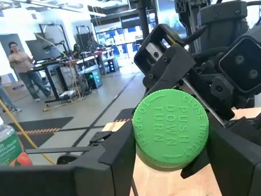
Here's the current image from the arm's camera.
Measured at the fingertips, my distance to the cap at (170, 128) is 0.8 cm.
